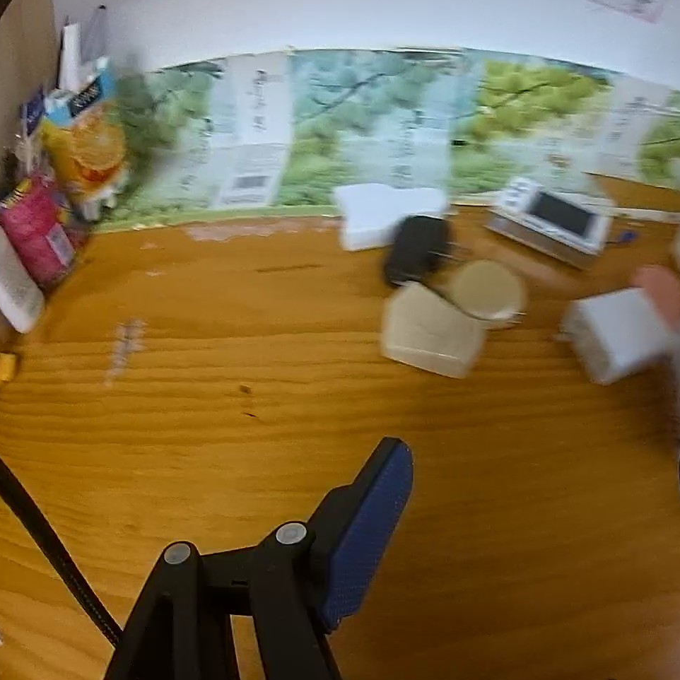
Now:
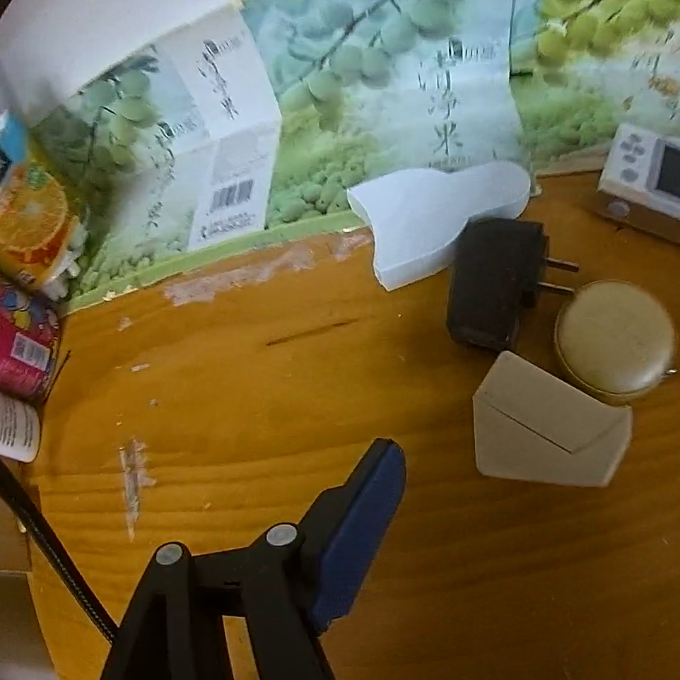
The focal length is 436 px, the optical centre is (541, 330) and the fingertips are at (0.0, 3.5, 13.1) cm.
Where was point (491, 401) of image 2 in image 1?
[395, 308]
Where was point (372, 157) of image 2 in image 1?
[350, 177]
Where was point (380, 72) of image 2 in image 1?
[366, 124]
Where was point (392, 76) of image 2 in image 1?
[373, 129]
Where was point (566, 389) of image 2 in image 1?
[445, 305]
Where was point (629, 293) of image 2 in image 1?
[499, 269]
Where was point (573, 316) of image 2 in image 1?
[459, 274]
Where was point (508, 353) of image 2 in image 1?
[411, 282]
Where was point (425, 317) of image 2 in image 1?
[370, 269]
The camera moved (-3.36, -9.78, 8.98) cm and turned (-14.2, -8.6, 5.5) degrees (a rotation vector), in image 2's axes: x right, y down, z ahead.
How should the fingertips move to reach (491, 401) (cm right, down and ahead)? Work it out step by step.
In image 1: (395, 308)
Lens distortion: small
Corrected for the turn = (395, 308) rotated by (14.2, 8.6, -5.5) degrees = (454, 210)
Disparity in y = 210 − 401 = -191 px
Pixels from centre = 210 − 330 = -120 px
Depth = (focal length × move down − pixels from centre × move ahead) ÷ disparity = (436 × (-9.78) − (-120) × 8.98) ÷ (-191) = (-4264.08 − (-1077.6)) ÷ (-191) = -3186.48 ÷ (-191) = 16.7 cm
Right of the camera = (x − centre x) × depth ÷ focal length = (491 − 541) × 16.7 ÷ 436 = -1.9 cm
Down from the camera = (y − centre y) × depth ÷ focal length = (401 − 330) × 16.7 ÷ 436 = 2.7 cm
Offset = (right, down, depth) − fingertips = (-1.9, 2.7, 16.7) − (0.0, 3.5, 13.1) = (-1.9, -0.8, 3.6) cm
Would the fingertips close on that exact spot? no
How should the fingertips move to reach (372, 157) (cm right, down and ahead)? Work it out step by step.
In image 1: (350, 177)
Lens distortion: large, but it has little effect on this depth
Corrected for the turn = (350, 177) rotated by (14.2, 8.6, -5.5) degrees = (387, 73)
Disparity in y = 73 − 157 = -84 px
Pixels from centre = 73 − 330 = -257 px
Depth = (focal length × move down − pixels from centre × move ahead) ÷ disparity = (436 × (-9.78) − (-257) × 8.98) ÷ (-84) = (-4264.08 − (-2307.86)) ÷ (-84) = -1956.22 ÷ (-84) = 23.3 cm
Right of the camera ≈ -10.1 cm
Down from the camera ≈ -10.3 cm
Offset = (right, down, depth) − fingertips = (-10.1, -10.3, 23.3) − (0.0, 3.5, 13.1) = (-10.1, -13.8, 10.2) cm
Would the fingertips close on that exact spot? no
